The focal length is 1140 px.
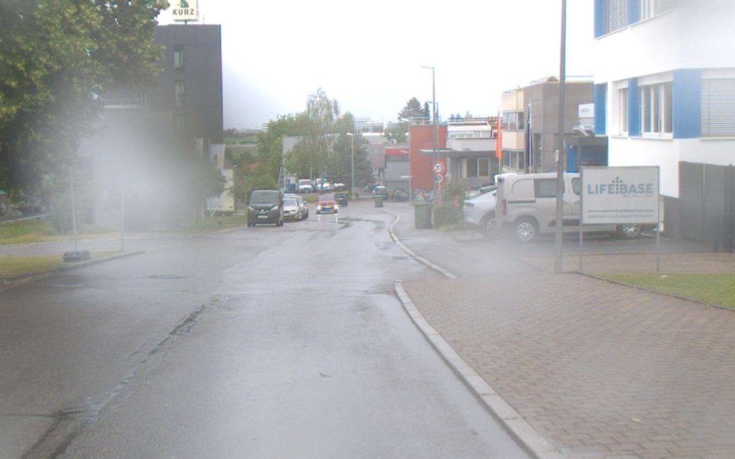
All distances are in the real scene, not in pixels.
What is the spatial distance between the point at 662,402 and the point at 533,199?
22.7 metres

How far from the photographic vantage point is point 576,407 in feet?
27.6

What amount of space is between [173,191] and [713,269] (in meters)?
29.0

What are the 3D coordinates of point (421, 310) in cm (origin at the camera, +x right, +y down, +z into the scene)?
(73, 105, 1569)

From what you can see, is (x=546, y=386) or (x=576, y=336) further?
(x=576, y=336)

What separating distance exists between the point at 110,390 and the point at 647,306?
7.77 m

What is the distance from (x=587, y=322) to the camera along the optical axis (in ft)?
43.2

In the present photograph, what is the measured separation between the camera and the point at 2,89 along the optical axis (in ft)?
55.9

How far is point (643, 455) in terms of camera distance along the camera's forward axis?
685 centimetres

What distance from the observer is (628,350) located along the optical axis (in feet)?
35.9

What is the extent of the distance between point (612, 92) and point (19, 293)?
24.8m

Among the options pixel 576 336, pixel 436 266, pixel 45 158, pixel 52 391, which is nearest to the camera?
pixel 52 391

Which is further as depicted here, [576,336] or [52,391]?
[576,336]

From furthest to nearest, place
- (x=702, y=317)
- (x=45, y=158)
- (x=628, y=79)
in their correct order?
1. (x=628, y=79)
2. (x=45, y=158)
3. (x=702, y=317)

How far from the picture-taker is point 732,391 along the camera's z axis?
8692mm

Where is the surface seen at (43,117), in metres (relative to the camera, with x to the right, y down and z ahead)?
(-5.48, -1.81, 18.89)

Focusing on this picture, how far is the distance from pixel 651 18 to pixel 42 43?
20.2m

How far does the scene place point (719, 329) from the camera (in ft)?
39.8

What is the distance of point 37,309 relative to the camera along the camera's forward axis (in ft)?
50.4

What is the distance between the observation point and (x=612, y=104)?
1494 inches

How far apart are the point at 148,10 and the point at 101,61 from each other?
1.37 metres

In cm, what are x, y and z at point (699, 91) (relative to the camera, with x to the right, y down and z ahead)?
(850, -339, 2980)

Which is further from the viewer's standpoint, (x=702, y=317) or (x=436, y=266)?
(x=436, y=266)
